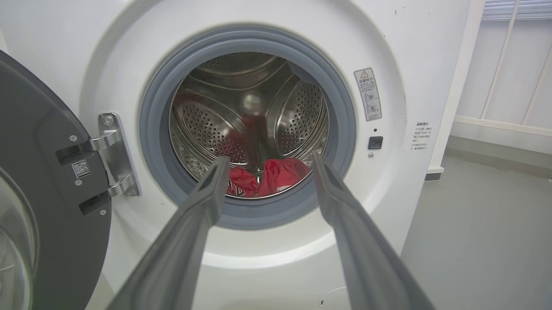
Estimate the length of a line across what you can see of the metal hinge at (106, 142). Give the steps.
Actual size ~ 12.3 cm
Edges: (98, 115), (121, 193)
Apparent size = sqrt((121 - 98)**2 + (193 - 115)**2) = 81 px
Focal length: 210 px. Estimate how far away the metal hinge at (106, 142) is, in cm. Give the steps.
Depth = focal length * actual size / apparent size = 210 * 12.3 / 81 = 31.9 cm
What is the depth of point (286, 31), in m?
0.28
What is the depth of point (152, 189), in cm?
36.0
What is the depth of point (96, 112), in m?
0.30
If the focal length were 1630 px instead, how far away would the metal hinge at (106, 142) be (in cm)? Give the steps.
Depth = focal length * actual size / apparent size = 1630 * 12.3 / 81 = 247.5 cm
